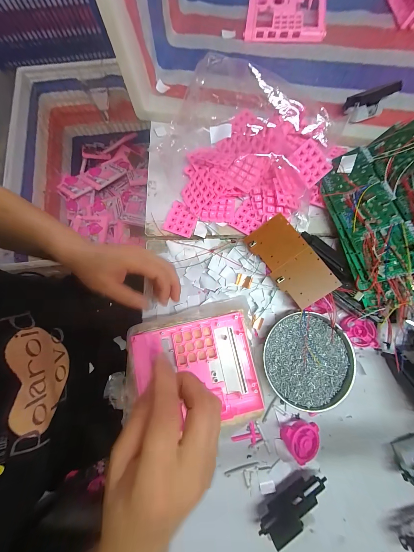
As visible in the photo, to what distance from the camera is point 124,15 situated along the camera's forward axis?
290 millimetres

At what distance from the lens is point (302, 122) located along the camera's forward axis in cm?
33.6

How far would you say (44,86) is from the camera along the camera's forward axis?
0.83m

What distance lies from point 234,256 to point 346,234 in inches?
7.15

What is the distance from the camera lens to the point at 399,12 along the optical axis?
1.394ft

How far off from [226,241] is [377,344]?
288 mm

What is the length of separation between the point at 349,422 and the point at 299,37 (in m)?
0.74

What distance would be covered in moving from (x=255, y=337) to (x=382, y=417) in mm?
222

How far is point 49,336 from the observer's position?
0.24 meters

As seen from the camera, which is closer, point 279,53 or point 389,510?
point 389,510

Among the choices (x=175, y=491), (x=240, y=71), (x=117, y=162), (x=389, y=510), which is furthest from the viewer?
(x=117, y=162)

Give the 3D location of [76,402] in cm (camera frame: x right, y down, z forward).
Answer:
(-21.4, 20.6, 33.1)

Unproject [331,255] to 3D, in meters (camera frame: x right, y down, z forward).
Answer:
(0.197, -0.033, 0.321)

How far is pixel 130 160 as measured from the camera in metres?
1.03

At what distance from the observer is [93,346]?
15.32 inches

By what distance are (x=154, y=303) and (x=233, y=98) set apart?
0.42 meters

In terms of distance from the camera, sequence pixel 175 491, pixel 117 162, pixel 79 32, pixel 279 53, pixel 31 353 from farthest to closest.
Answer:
pixel 79 32 → pixel 117 162 → pixel 279 53 → pixel 31 353 → pixel 175 491

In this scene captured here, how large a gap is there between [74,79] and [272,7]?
0.83m

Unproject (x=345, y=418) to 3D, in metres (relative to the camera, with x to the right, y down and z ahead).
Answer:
(0.209, 0.215, 0.306)

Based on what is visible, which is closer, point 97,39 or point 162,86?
point 162,86

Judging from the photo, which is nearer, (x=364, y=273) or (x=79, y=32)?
(x=364, y=273)

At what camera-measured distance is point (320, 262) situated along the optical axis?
31.0cm

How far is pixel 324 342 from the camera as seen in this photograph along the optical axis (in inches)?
12.53
